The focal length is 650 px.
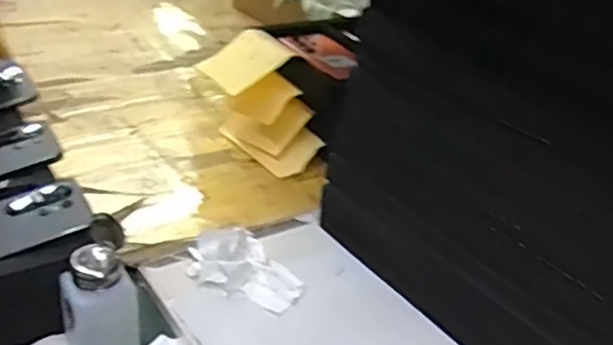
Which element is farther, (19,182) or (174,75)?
(174,75)

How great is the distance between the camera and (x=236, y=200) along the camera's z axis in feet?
2.61

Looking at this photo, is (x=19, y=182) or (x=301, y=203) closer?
(x=19, y=182)

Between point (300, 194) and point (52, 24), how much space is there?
0.57m

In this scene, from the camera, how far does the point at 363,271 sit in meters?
0.67

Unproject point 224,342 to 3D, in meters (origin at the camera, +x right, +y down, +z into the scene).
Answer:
(-0.072, 0.150, 0.566)

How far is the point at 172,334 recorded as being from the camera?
59.1 centimetres

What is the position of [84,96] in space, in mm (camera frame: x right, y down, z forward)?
(-329, -113, 951)

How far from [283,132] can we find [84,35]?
45.4cm

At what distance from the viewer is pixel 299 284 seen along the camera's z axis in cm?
64.5

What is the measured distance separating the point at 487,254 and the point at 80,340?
0.35m

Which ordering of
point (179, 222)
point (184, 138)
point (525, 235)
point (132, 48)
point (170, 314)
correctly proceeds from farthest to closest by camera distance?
point (132, 48)
point (184, 138)
point (179, 222)
point (170, 314)
point (525, 235)

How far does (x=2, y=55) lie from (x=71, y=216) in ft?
1.16

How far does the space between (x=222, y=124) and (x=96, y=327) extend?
44.3 centimetres

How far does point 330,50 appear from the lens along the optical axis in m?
0.95

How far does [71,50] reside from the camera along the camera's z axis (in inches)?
40.78

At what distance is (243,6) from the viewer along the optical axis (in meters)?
1.51

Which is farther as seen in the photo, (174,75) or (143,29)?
(143,29)

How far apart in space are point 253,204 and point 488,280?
0.32 m

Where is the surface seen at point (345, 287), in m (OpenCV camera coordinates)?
(0.038, 0.115, 0.648)

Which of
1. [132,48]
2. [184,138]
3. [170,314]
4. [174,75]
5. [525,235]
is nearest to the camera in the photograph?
[525,235]

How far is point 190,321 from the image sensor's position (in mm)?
585

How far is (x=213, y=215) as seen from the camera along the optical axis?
778 millimetres
